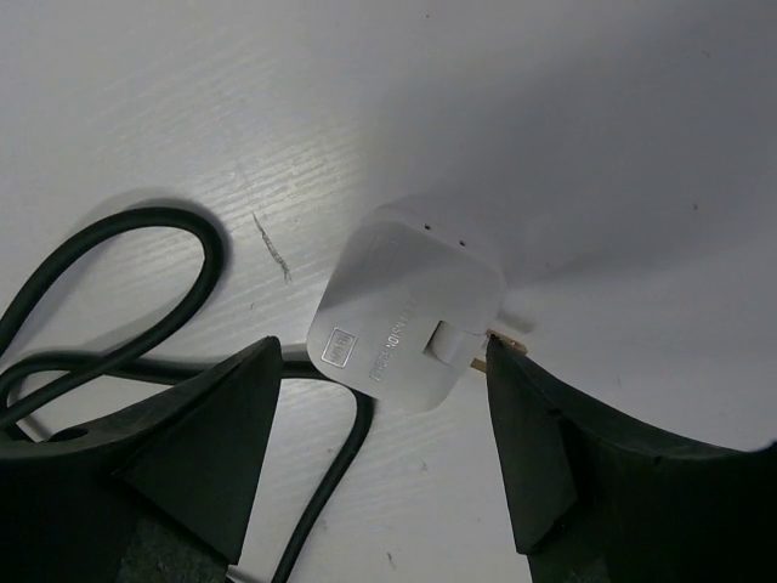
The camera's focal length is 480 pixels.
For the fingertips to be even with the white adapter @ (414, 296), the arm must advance 0.017 metres.
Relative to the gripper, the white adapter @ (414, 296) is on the right.
